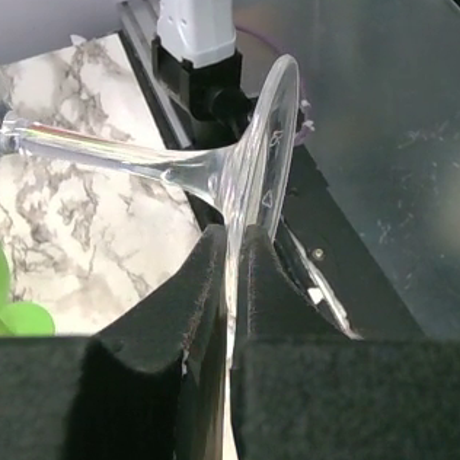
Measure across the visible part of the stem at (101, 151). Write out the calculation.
True size ≈ 6.3 cm
Edge pixels: (1, 131), (219, 176)
Size in pixels = √((219 − 1)² + (176 − 131)²) = 223 px
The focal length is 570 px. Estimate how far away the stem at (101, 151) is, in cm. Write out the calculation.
Distance from the camera = focal length × true size ÷ size in pixels = 570 × 6.3 ÷ 223 = 16.1 cm
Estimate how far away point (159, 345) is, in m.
0.07
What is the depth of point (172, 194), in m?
0.62
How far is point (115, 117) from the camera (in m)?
0.70
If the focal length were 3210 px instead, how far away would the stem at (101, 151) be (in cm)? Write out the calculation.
Distance from the camera = focal length × true size ÷ size in pixels = 3210 × 6.3 ÷ 223 = 90.7 cm
